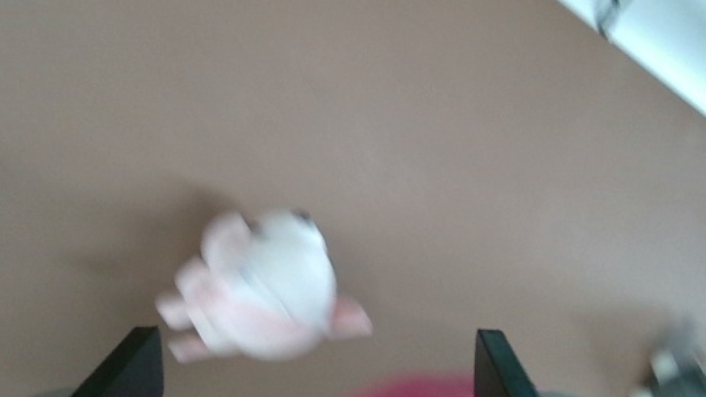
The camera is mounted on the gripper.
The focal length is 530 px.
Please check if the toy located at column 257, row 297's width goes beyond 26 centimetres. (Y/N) N
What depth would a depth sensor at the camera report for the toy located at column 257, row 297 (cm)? ~37.5 centimetres
